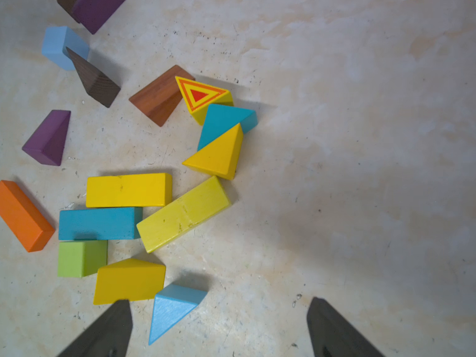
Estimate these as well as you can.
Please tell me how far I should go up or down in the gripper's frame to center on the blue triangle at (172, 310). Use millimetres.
Down: 68 mm.
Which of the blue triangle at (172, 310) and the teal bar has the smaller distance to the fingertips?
The blue triangle.
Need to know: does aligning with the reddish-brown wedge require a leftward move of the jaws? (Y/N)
Y.
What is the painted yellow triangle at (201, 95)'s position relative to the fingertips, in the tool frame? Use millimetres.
Left: 19 mm / up: 73 mm / forward: 131 mm.
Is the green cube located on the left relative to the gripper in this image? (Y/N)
Y.
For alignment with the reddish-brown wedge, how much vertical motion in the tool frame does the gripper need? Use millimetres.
Up: 70 mm.
